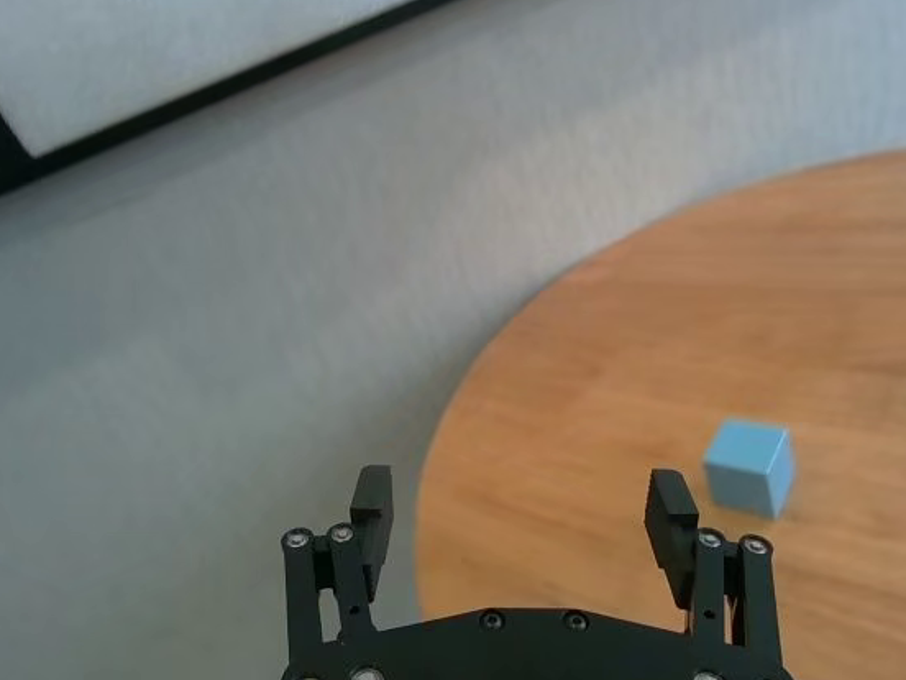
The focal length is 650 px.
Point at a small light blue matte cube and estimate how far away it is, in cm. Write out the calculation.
Location: (747, 455)
Edge pixels: (706, 455), (793, 477)
Size in the image = sqrt((793 - 706)^2 + (477 - 455)^2) = 90 px
Actual size ≈ 4.4 cm
Distance from the camera = focal length * actual size / size in the image = 650 * 4.4 / 90 = 31.8 cm
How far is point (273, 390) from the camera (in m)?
0.518
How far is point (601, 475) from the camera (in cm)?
35.5
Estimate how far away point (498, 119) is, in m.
0.511
